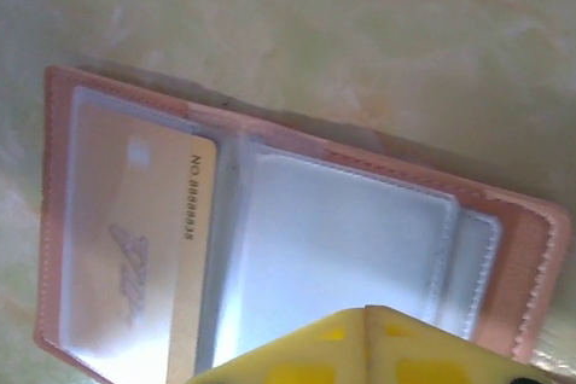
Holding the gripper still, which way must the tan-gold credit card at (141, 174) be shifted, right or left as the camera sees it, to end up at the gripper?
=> Right.
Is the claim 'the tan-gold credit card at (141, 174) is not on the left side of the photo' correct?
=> No.
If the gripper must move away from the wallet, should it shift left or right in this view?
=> Right.
